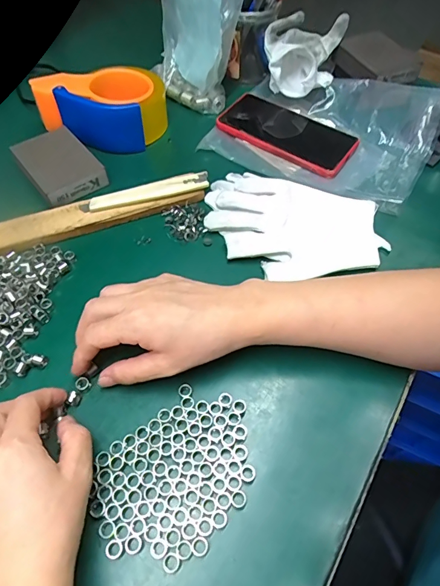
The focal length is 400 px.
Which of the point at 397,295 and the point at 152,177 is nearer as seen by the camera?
the point at 397,295

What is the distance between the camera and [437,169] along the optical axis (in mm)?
491

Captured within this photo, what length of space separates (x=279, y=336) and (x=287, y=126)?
1.197 ft

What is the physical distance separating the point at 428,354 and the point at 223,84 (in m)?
0.442

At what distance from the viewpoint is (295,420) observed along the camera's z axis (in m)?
0.302

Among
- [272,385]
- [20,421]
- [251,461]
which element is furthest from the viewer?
[272,385]

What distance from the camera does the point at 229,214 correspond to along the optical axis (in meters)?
0.415

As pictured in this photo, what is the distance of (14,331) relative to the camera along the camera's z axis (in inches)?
13.32

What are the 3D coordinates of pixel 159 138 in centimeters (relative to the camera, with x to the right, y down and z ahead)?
(-7.5, -19.4, 49.8)

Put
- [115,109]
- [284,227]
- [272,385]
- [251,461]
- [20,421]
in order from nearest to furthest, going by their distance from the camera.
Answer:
[20,421] < [251,461] < [272,385] < [284,227] < [115,109]

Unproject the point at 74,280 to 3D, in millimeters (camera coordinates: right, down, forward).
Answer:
(-141, -12, 385)

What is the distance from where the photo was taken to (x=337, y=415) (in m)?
0.305

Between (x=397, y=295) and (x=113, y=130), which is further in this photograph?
(x=113, y=130)

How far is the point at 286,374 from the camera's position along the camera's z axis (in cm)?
32.3

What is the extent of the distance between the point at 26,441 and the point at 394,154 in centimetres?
47.2

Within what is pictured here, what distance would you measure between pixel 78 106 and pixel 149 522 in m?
0.427

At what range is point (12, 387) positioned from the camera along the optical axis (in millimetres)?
321

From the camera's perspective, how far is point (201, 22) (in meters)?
0.501

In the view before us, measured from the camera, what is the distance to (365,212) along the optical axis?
0.410 metres

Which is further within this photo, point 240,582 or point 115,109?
point 115,109

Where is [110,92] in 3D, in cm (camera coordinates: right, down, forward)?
(-12.8, -23.4, 46.2)

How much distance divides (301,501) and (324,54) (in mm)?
526

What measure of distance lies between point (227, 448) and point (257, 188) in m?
0.265
